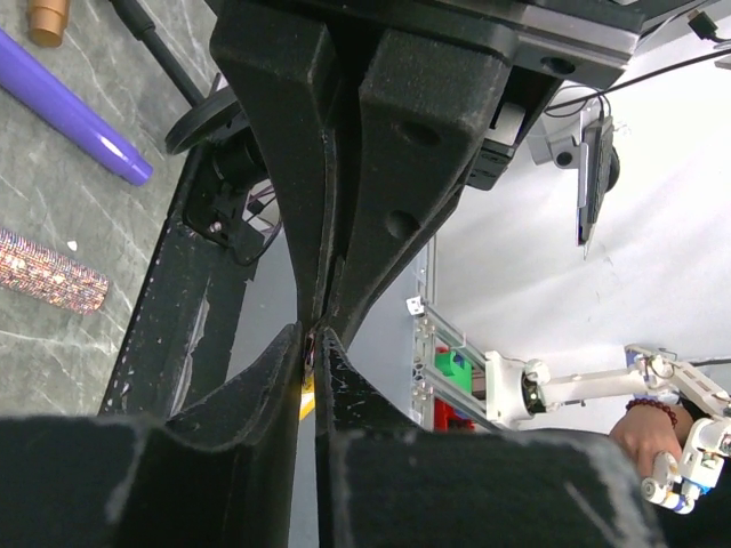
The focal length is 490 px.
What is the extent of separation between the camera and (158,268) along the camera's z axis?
18.83 inches

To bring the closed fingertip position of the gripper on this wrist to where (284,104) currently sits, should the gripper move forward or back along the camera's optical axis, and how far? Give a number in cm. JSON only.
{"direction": "back", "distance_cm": 5.5}

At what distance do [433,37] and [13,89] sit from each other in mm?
440

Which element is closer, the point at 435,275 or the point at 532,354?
the point at 435,275

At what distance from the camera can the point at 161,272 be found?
481 mm

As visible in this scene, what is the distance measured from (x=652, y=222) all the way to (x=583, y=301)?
1.578ft

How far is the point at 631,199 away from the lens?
1.295m

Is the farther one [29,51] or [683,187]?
[683,187]

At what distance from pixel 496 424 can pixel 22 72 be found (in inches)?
37.98

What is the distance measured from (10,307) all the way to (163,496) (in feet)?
1.363

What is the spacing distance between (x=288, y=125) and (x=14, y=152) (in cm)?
40.5

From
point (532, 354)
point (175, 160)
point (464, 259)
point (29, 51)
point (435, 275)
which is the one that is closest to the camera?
point (29, 51)

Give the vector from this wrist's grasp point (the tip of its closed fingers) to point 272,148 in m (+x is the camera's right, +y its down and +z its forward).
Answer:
(-0.004, -0.046, -0.039)

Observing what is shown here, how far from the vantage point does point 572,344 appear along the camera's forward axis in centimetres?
208.9

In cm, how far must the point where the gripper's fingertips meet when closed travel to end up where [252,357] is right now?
42.7

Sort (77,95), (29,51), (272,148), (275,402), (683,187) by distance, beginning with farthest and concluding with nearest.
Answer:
(683,187) → (77,95) → (29,51) → (272,148) → (275,402)

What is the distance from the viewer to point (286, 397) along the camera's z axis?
0.094m

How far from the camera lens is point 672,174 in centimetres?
120.1

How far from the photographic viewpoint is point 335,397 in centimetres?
8.9

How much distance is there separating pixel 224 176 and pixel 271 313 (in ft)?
0.562

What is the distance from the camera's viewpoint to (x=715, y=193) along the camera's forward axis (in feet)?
4.080

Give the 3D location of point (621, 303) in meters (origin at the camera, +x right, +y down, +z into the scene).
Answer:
(0.877, 0.100, 1.756)

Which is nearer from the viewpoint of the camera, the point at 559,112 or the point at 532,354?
the point at 559,112

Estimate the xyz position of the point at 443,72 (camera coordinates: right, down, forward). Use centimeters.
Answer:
(1.2, -3.2, 7.9)

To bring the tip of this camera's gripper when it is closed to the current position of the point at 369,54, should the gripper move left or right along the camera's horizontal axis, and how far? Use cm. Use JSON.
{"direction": "right", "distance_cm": 1.8}

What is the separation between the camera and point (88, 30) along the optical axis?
47.1cm

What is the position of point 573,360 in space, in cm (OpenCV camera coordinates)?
(90.8, 37.8, 222.3)
